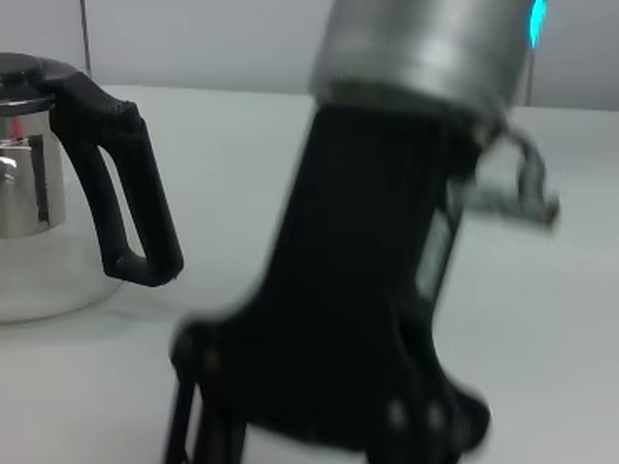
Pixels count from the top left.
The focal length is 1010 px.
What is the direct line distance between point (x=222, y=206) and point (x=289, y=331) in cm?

38.0 centimetres

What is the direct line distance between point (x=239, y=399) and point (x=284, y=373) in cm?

1.5 centimetres

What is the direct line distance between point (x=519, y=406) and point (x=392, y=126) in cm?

21.0 centimetres

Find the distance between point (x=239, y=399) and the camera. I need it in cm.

I'd estimate 27.0 centimetres.

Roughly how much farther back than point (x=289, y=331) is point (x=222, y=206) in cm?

by 37.4 centimetres

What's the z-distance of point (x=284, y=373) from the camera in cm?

About 26.6 centimetres from the camera.

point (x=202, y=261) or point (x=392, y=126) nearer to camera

Looks like point (x=392, y=126).

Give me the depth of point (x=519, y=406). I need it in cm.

I'd say 43.8 centimetres.

